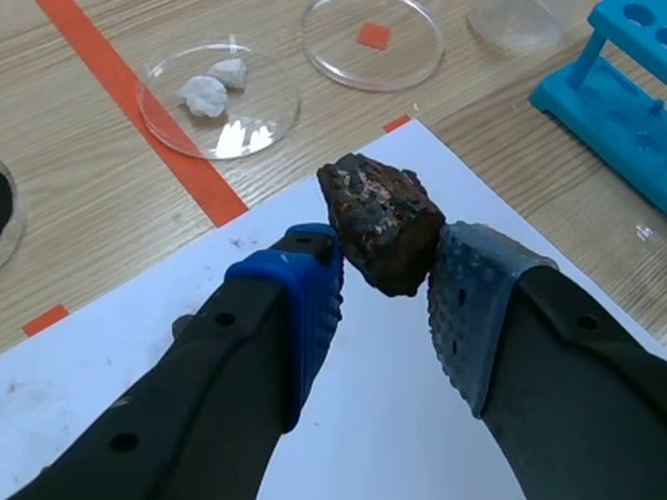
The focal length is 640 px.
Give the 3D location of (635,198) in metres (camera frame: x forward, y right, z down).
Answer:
(0.361, 0.171, -0.029)

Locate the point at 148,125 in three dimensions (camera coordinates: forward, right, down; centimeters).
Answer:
(34.8, -10.1, -6.8)

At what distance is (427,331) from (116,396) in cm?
14.0

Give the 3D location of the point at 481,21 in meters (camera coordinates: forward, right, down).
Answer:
(0.413, 0.095, -0.147)

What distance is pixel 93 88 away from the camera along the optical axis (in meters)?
0.359

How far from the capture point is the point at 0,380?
0.871ft

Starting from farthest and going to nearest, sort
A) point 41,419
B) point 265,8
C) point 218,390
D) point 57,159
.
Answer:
1. point 265,8
2. point 57,159
3. point 41,419
4. point 218,390

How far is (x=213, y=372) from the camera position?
89 mm

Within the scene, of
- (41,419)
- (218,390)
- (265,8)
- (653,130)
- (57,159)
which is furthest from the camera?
(265,8)

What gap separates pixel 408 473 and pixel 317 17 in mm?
287

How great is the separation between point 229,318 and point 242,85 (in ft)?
0.942

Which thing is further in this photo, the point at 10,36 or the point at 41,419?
the point at 10,36

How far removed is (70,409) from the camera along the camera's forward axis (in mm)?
263

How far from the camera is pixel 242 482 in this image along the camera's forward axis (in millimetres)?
100

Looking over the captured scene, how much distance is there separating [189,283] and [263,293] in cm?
19.9

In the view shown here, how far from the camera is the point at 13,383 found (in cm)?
26.5

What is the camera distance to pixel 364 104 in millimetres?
375

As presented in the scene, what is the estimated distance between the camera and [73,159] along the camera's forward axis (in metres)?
0.332

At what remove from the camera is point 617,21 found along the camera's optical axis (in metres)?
0.325

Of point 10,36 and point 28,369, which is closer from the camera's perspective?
point 28,369

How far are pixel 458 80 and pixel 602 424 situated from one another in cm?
33.5

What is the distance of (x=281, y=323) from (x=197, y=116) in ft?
0.876

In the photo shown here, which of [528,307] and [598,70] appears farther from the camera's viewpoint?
[598,70]
